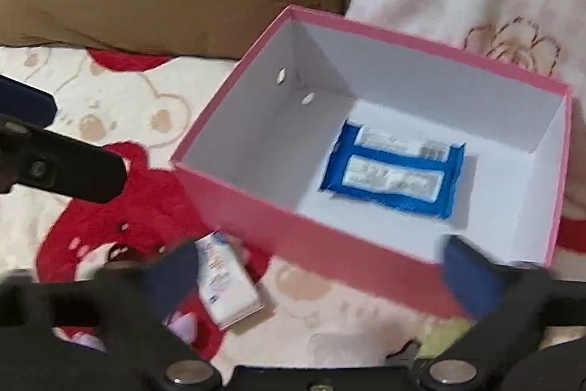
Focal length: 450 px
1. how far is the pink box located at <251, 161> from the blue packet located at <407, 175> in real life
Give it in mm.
The distance is about 155mm.
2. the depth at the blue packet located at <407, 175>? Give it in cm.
I'd estimate 40.2cm.
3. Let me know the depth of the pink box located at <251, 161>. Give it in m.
The pink box located at <251, 161> sits about 0.444m away.
